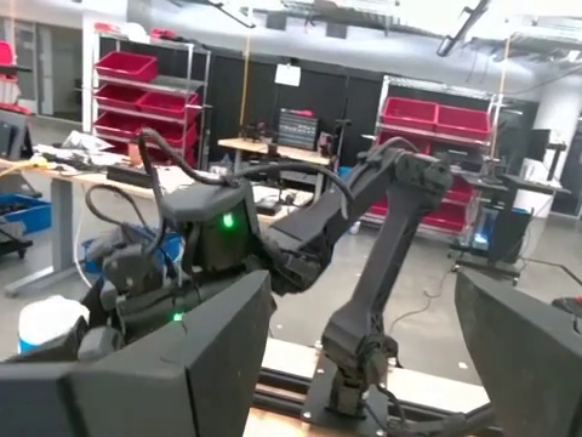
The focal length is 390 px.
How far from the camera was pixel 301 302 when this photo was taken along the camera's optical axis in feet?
8.881

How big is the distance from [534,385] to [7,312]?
266.8cm

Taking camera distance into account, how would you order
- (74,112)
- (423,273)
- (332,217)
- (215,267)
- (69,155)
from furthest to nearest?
(74,112) → (423,273) → (69,155) → (332,217) → (215,267)

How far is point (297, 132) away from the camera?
4.530 metres

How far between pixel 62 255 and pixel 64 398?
9.743 ft

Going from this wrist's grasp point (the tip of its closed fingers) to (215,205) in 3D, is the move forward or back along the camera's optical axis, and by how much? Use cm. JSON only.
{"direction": "forward", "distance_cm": 21.8}

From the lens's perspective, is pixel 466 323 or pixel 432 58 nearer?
pixel 466 323

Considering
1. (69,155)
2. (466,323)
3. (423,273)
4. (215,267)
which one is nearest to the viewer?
(466,323)

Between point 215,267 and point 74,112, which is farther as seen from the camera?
point 74,112

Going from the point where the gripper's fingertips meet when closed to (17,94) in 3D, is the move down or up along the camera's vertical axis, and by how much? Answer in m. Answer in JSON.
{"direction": "up", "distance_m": 0.761}

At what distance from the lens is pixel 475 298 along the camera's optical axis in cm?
8.9

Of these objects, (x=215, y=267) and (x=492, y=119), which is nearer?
(x=215, y=267)

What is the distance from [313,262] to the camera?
40.3 centimetres

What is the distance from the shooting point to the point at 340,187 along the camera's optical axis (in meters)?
0.447

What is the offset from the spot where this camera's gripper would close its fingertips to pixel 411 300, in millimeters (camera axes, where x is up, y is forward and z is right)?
(-625, 2899, 933)

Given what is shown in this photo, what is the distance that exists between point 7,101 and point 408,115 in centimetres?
329.0

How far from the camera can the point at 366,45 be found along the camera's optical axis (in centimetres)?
441.4

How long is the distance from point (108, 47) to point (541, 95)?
489.6 cm

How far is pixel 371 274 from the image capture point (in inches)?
21.59

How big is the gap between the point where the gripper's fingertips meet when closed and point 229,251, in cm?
25.4

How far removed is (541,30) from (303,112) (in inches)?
105.13

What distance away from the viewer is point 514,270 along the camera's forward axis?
3655 millimetres

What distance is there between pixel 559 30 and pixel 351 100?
2.286 meters

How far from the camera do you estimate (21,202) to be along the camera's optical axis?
305.2 centimetres

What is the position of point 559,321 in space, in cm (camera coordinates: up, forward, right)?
(-1.9, 6.8, 5.0)

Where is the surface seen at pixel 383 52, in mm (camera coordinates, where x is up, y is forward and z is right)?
(1883, 4378, 1060)

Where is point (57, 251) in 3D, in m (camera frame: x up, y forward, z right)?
(-0.212, 2.630, -1.469)
